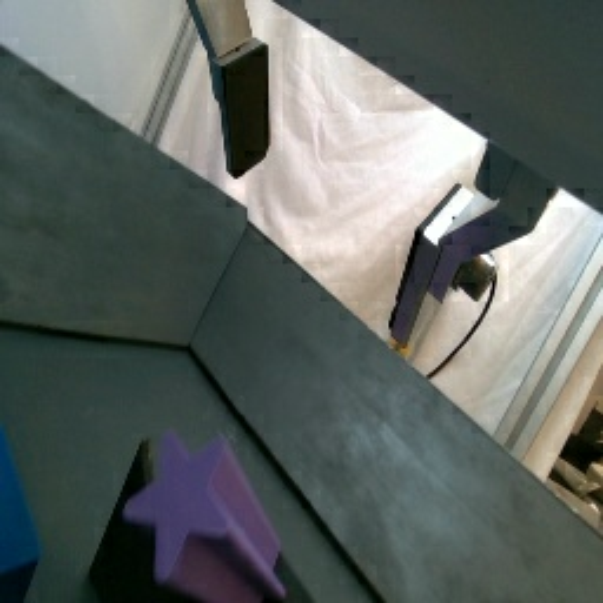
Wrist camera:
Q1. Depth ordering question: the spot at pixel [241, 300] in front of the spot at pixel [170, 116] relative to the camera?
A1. yes

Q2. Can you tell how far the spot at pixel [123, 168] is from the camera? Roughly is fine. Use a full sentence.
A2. The depth at the spot at pixel [123, 168] is 46 centimeters.

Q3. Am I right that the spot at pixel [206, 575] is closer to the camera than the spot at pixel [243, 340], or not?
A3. yes

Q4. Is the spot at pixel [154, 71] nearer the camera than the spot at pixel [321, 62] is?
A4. no

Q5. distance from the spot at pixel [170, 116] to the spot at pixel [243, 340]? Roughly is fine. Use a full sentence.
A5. distance from the spot at pixel [170, 116] to the spot at pixel [243, 340] is roughly 68 centimeters

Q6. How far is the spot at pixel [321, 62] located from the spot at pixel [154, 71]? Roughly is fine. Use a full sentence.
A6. The vector from the spot at pixel [321, 62] to the spot at pixel [154, 71] has a length of 49 centimeters.

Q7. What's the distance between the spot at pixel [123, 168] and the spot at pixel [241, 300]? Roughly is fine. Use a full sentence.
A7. The spot at pixel [123, 168] and the spot at pixel [241, 300] are 21 centimeters apart.

